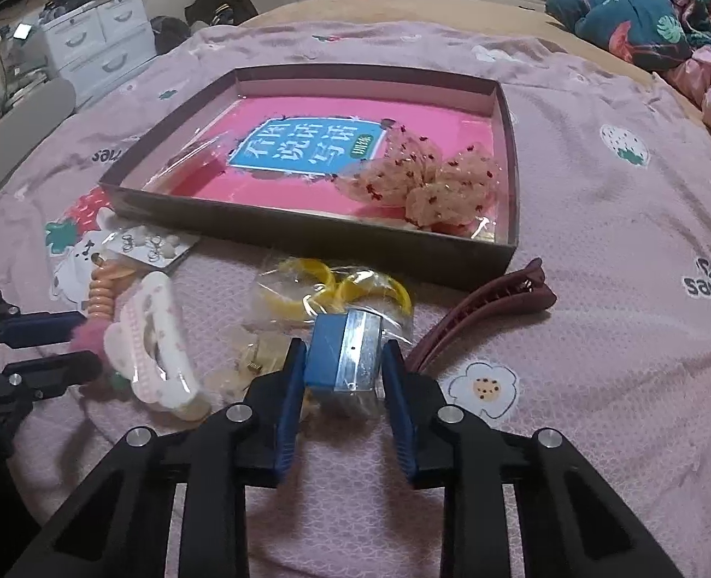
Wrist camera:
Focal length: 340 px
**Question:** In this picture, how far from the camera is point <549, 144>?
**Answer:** Roughly 239 mm from the viewpoint.

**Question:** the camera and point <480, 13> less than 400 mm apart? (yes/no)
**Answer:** No

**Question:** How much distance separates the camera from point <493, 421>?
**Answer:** 127 mm, roughly.

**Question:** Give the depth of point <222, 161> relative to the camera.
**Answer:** The depth is 261 mm.

